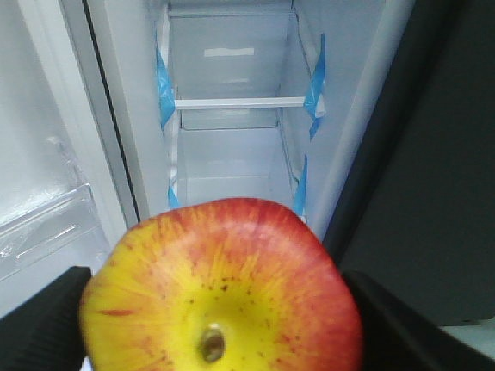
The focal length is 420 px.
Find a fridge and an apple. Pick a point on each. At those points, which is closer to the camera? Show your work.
Fridge: pixel (97, 116), depth ≈ 50.6 cm
Apple: pixel (218, 309), depth ≈ 9.4 cm
Depths: 9.4 < 50.6
Closer to the camera: apple
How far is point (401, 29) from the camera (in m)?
0.525
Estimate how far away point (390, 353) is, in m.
0.091
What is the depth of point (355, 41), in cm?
60.4
